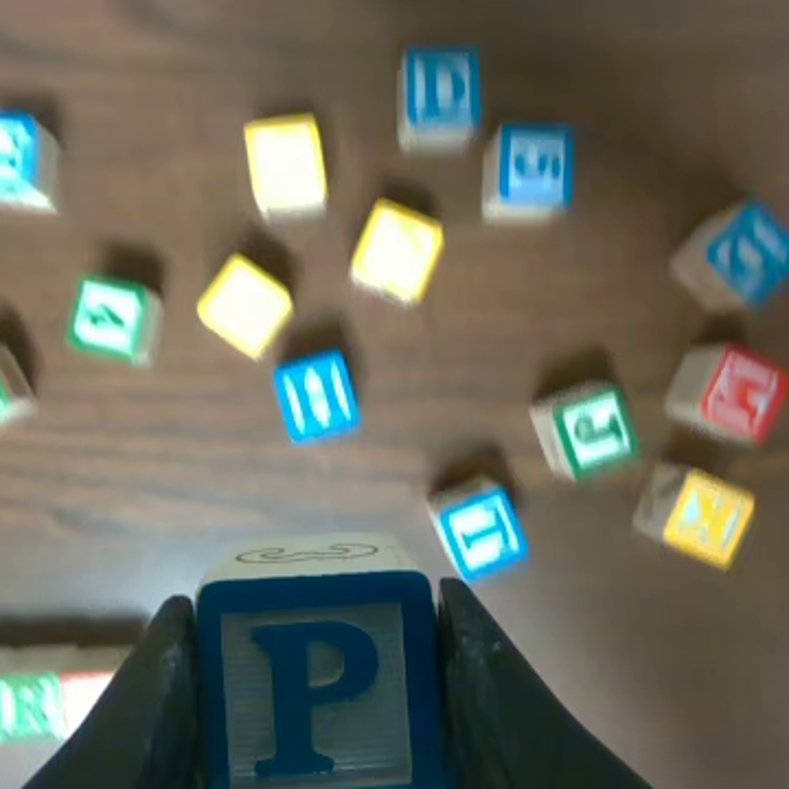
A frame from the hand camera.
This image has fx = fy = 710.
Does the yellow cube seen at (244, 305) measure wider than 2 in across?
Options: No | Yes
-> No
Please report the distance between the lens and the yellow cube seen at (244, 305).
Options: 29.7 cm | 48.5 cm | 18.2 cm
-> 29.7 cm
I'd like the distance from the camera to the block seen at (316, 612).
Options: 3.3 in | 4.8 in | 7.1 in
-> 3.3 in
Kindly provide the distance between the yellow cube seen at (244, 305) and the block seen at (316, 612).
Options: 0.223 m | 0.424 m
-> 0.223 m
